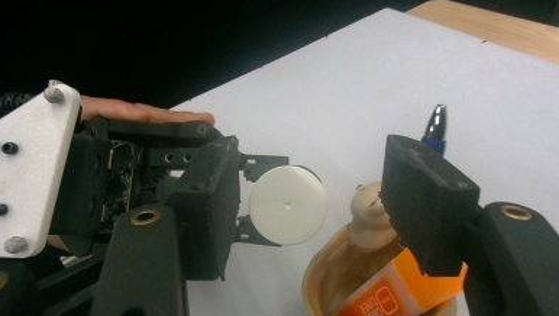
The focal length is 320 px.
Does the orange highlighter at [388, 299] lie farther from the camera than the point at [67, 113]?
Yep.

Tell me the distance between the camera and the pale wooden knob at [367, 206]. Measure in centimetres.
Along the camera's viewing axis, the pale wooden knob at [367, 206] is 16 cm out.

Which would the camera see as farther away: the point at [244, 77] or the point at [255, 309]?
Seen from the camera, of the point at [244, 77] and the point at [255, 309] the further one is the point at [244, 77].

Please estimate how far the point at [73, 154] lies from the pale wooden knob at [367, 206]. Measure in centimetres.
The real-world distance between the point at [73, 154] and the pale wooden knob at [367, 206] is approximately 14 cm.

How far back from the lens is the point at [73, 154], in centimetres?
Along the camera's viewing axis, the point at [73, 154] is 14 cm out.

